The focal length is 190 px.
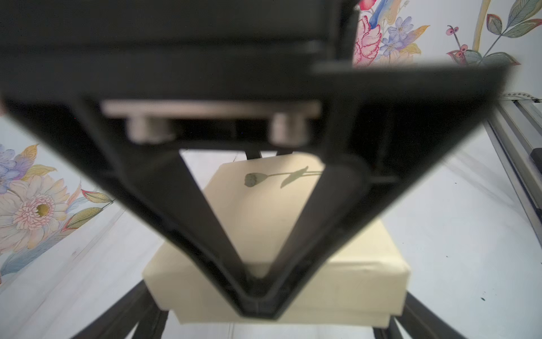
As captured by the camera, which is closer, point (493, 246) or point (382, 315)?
point (382, 315)

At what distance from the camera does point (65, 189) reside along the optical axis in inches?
15.89

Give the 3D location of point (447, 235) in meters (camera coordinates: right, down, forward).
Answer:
(0.220, 0.081, 0.232)

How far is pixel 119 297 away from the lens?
0.875 feet

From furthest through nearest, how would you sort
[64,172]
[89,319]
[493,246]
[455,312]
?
1. [64,172]
2. [89,319]
3. [493,246]
4. [455,312]

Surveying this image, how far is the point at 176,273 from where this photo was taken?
0.067m

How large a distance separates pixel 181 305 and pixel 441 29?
644 mm

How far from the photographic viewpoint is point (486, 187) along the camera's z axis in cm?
27.1

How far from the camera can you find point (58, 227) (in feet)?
1.322

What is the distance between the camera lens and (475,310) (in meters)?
0.176

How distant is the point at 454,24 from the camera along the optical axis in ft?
1.352

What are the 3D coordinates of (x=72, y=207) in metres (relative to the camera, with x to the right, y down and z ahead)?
(-0.431, 0.087, 0.416)

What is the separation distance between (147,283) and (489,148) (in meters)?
0.506

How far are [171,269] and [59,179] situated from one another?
0.518 m

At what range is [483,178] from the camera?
28.4cm

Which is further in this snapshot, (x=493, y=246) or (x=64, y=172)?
(x=64, y=172)

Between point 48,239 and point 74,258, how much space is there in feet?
0.366

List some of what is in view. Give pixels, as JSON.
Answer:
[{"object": "lid", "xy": [257, 211]}]
